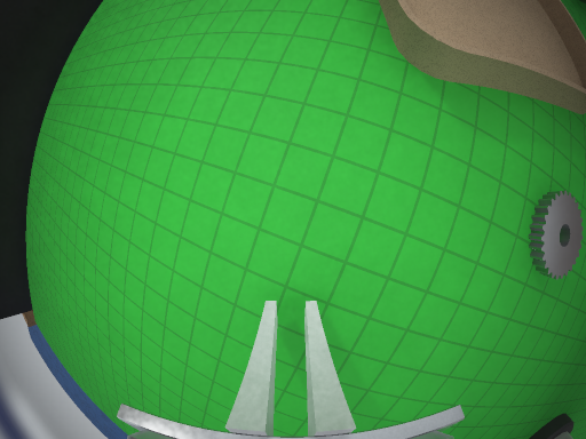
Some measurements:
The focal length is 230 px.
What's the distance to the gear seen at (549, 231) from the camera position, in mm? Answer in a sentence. In this image, the depth of the gear seen at (549, 231) is roughly 66 millimetres.
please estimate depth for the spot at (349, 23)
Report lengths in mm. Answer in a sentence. Judging by eye, the spot at (349, 23) is 95 millimetres from the camera.
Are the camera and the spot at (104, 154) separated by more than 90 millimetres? Yes.
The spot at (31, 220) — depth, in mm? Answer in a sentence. From the lens, the spot at (31, 220) is about 184 millimetres away.
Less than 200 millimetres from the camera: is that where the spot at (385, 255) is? Yes.
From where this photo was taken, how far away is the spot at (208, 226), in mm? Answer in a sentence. The z-distance from the camera to the spot at (208, 226) is 114 millimetres.
